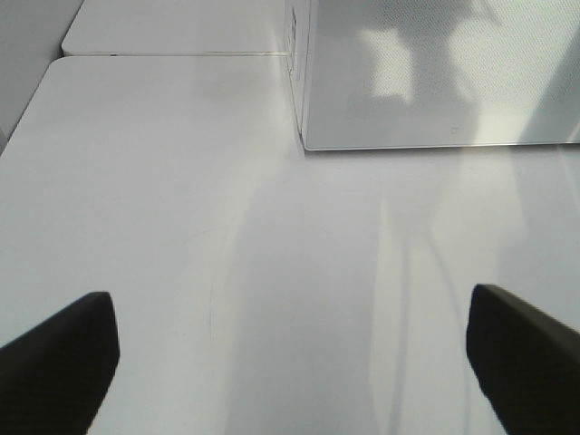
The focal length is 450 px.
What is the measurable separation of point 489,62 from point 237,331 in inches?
14.84

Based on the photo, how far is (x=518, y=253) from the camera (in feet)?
1.523

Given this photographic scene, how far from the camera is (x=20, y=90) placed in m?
0.609

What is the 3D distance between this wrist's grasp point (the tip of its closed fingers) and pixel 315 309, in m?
0.301

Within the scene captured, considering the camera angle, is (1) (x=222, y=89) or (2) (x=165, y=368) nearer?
(2) (x=165, y=368)

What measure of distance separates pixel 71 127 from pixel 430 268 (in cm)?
47.6

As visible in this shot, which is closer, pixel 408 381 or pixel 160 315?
pixel 408 381

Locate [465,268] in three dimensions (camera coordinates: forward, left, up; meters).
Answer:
(0.449, -0.176, -0.071)

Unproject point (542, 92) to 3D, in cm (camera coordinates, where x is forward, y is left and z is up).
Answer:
(51.5, -29.0, 12.0)

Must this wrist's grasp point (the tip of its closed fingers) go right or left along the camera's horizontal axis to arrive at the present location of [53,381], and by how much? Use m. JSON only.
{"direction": "left", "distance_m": 0.047}

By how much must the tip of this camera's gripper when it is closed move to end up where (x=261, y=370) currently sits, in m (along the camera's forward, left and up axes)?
(0.251, 0.022, -0.111)

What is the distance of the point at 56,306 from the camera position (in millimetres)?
408

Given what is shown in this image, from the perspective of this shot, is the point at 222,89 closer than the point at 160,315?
No

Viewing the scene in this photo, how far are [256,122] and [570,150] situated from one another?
409 mm

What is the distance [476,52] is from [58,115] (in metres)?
0.524

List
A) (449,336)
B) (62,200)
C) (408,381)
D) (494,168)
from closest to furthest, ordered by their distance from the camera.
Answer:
1. (408,381)
2. (449,336)
3. (62,200)
4. (494,168)

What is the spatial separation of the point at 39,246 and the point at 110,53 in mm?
386

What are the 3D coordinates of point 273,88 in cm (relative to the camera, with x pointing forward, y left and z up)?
(66.6, 2.3, 16.3)

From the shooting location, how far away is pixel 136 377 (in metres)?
0.365

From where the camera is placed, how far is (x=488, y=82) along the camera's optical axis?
499mm

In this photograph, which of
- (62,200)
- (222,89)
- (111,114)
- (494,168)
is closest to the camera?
(62,200)

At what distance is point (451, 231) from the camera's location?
48.2 cm

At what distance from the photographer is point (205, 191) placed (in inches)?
20.21

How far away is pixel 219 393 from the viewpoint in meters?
0.358

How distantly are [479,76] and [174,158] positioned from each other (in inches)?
14.34

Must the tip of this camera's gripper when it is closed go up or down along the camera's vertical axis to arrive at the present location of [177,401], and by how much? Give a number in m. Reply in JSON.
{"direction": "down", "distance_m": 0.128}

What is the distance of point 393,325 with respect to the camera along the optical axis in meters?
0.403
